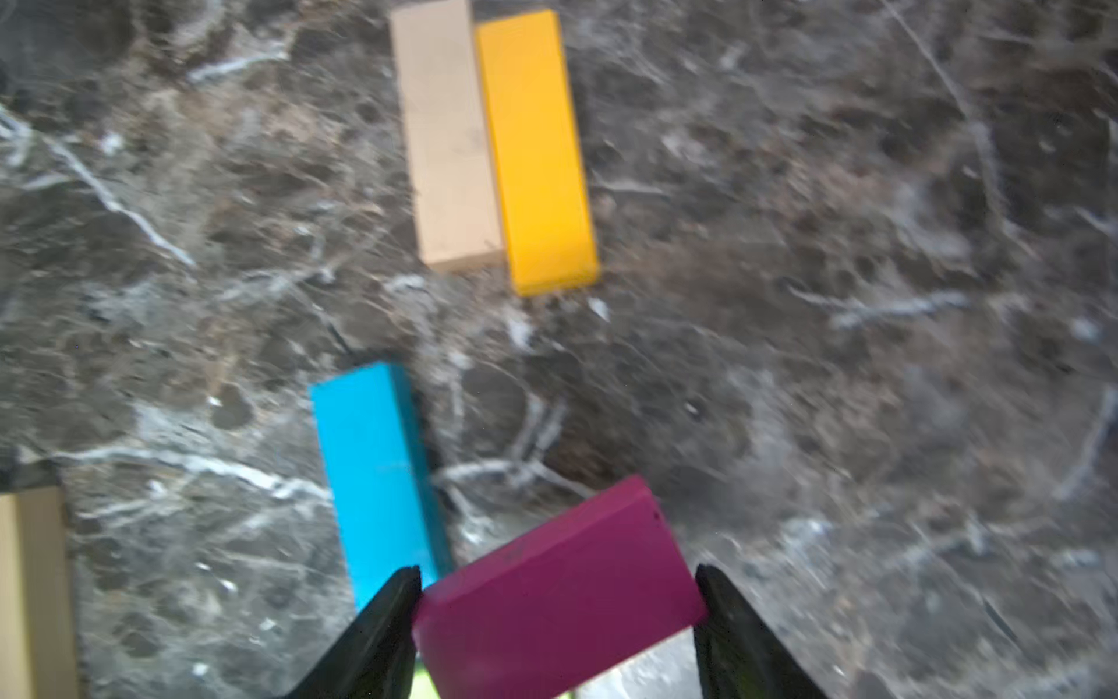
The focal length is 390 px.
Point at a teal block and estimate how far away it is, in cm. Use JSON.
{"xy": [390, 522], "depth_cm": 13.0}
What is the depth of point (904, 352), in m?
0.14
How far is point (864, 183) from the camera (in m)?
0.14
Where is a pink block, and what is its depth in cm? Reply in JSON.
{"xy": [587, 590], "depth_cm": 8.3}
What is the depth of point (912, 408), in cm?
13.9
